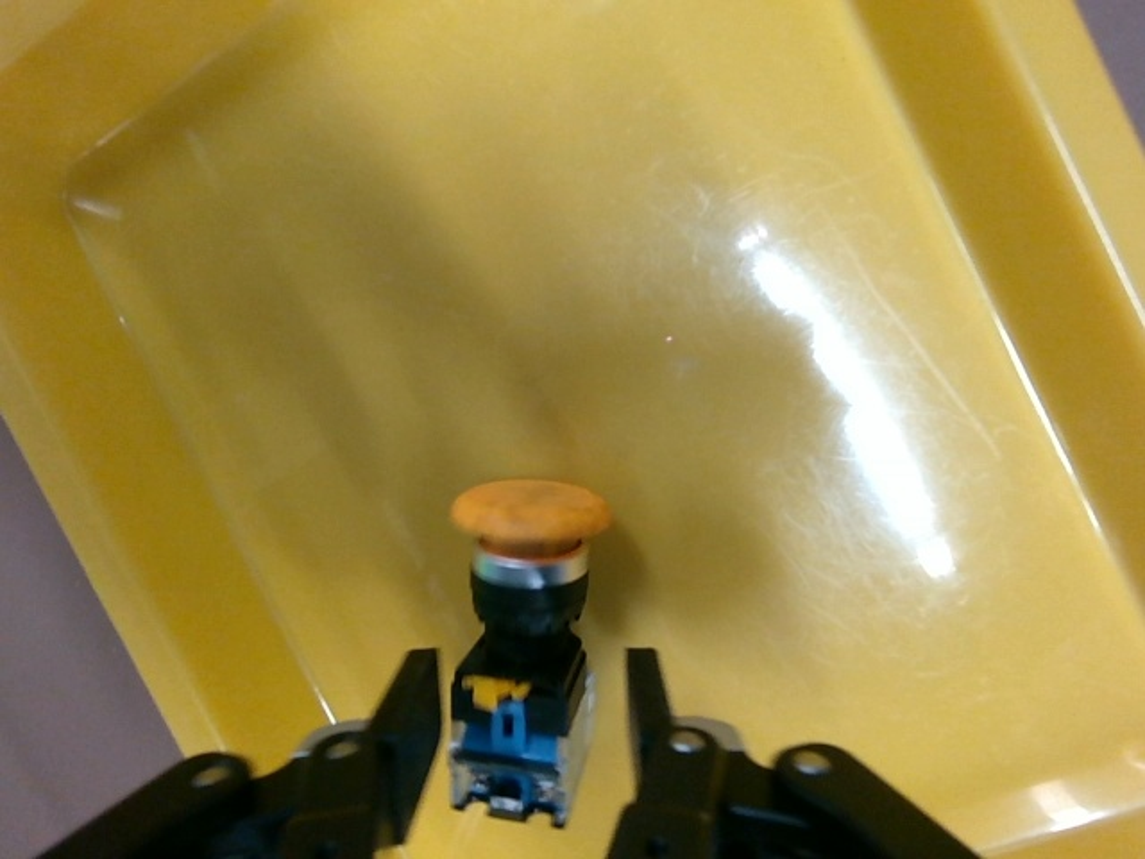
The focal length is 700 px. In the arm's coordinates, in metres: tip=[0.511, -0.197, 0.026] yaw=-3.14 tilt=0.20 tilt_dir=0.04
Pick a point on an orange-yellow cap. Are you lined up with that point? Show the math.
Orange-yellow cap: at (532, 512)
Where the gripper would land: (531, 684)
Error right in the picture ~ 0.000 m
Error up in the picture ~ 0.041 m
Picture right, in the arm's axes = (cos(yaw), sin(yaw)) = (cos(-3.14), sin(-3.14)) = (-1.000, -0.002)
Picture up, in the arm's axes = (-sin(yaw), cos(yaw)) = (0.002, -1.000)
Move = error right * picture right + error up * picture up = 0.000 * (-1.000, -0.002) + 0.041 * (0.002, -1.000) = (0.000, -0.041) m
Target = tip + move = (0.511, -0.197) + (0.000, -0.041) = (0.511, -0.238) m
Distance to move = sqrt(0.000**2 + (-0.041)**2) = 0.041 m
Lined up (within 0.02 m)? 0.041 >= 0.02, so no
